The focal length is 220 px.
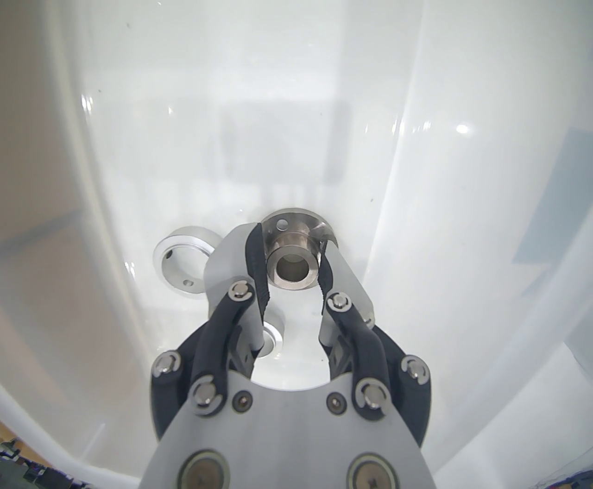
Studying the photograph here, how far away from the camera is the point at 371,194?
5.11 inches

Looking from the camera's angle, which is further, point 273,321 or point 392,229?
point 273,321

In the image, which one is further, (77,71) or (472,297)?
(472,297)

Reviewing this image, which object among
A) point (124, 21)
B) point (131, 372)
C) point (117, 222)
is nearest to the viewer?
point (124, 21)

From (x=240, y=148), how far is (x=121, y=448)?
0.210 m

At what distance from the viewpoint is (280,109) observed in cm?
11.3

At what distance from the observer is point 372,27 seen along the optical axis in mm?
95

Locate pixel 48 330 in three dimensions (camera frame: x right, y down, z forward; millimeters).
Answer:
(-126, 44, 107)

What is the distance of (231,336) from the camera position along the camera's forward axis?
0.252ft

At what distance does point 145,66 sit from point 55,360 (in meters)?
0.163

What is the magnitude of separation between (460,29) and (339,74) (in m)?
0.059

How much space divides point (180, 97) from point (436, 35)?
0.419 ft

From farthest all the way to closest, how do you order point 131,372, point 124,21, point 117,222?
point 131,372, point 117,222, point 124,21

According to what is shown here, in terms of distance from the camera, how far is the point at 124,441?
14.0 centimetres

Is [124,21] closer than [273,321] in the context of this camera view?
Yes

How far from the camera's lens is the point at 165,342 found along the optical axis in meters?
0.192

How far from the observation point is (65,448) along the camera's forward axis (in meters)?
0.113

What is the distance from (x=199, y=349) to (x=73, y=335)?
111 millimetres

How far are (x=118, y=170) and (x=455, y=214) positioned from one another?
204 mm

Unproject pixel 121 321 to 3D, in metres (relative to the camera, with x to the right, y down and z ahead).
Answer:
(-0.124, 0.055, 0.158)

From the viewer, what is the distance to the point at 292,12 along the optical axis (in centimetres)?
9.4

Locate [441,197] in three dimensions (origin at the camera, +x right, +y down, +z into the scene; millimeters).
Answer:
(90, -30, 127)

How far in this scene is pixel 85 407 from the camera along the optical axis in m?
0.129
